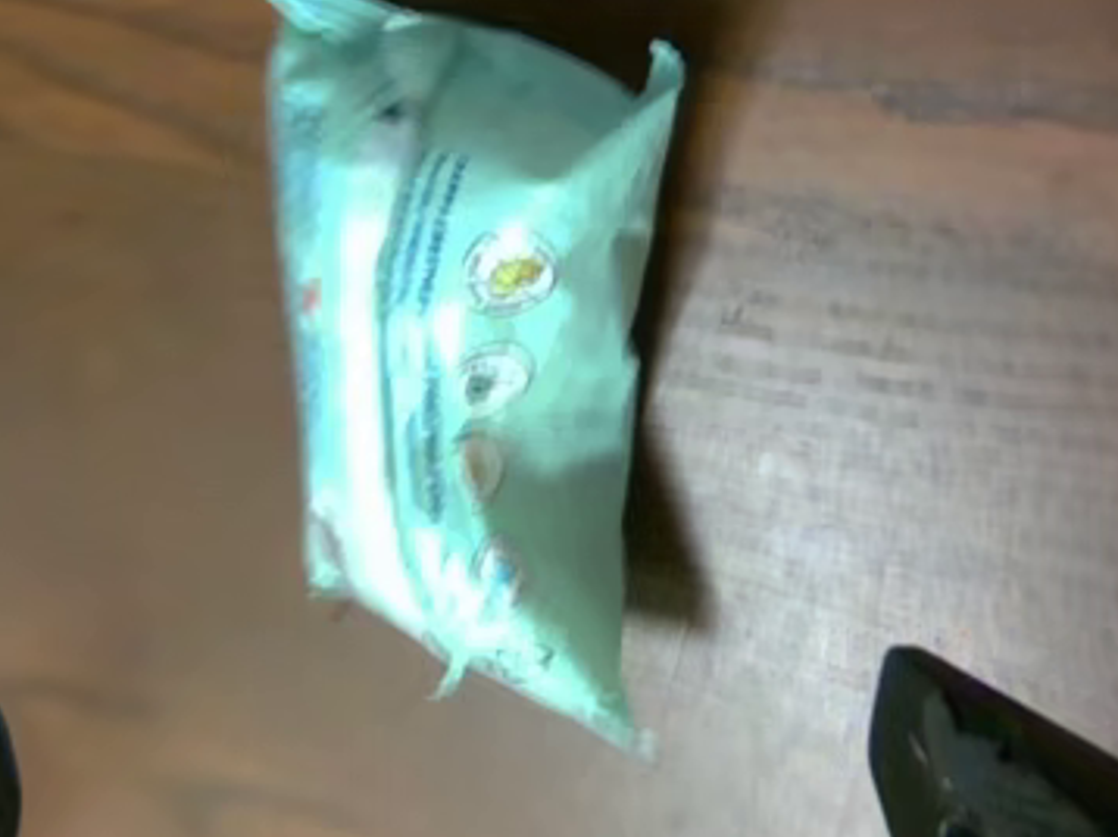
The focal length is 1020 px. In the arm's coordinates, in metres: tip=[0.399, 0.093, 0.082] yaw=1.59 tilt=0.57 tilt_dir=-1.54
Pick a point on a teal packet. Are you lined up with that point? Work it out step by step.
Teal packet: pixel (466, 145)
Spot straight below the gripper: (725, 394)
Offset right in the picture ≈ -0.031 m
Offset up in the picture ≈ 0.044 m
Picture right, in the arm's axes = (cos(yaw), sin(yaw)) = (cos(1.59), sin(1.59)) = (-0.019, 1.000)
Picture up, in the arm's axes = (-sin(yaw), cos(yaw)) = (-1.000, -0.019)
Move = offset right * picture right + offset up * picture up = -0.031 * (-0.019, 1.000) + 0.044 * (-1.000, -0.019) = (-0.043, -0.032) m
New position = tip + move = (0.399, 0.093) + (-0.043, -0.032) = (0.356, 0.061) m
Length of the move = sqrt((-0.043)^2 + (-0.032)^2) = 0.054 m
Lined up (within 0.02 m)? 0.054 >= 0.02, so no
